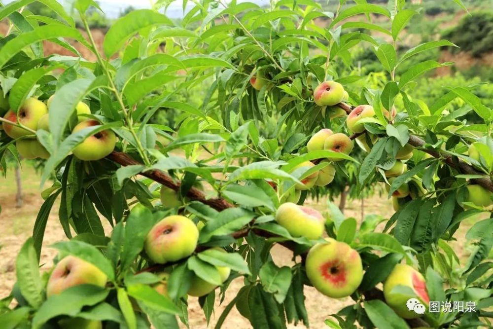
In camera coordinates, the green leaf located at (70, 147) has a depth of 650 mm.
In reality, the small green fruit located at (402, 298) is 63 mm wide.
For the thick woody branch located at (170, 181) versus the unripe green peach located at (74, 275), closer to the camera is the unripe green peach.
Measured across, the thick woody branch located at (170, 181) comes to 12 mm.
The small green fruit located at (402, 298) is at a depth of 694 mm.
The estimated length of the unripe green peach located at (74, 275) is 58 mm.
